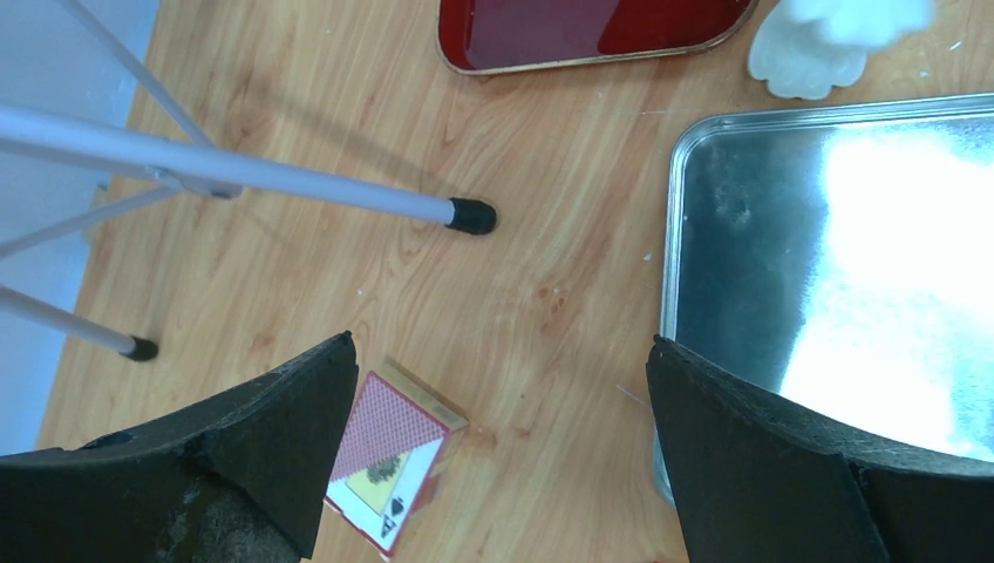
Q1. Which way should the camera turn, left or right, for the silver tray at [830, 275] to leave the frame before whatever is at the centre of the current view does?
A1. Left

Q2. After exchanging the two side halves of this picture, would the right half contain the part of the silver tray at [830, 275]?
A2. No

